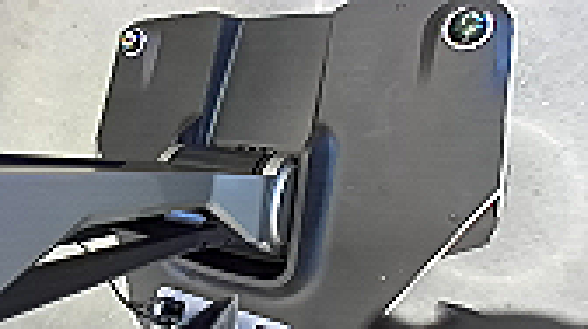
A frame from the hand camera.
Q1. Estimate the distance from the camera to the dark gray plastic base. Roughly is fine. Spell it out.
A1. Three hundred ninety-four millimetres.

